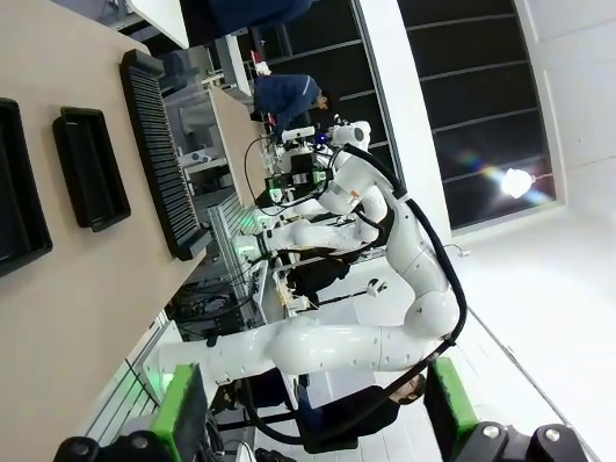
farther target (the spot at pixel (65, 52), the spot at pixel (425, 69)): the spot at pixel (425, 69)
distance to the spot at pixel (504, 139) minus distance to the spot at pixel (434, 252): 3.9 m
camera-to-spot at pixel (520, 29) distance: 4.6 m
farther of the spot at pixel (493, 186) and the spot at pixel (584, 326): the spot at pixel (493, 186)
